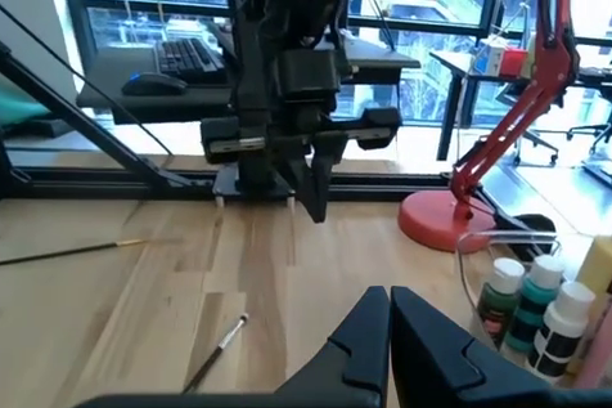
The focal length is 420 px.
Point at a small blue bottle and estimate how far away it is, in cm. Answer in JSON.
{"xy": [541, 282], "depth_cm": 37.9}
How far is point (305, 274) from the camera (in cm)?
50.5
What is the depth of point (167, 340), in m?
0.398
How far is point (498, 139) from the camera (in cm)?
49.9
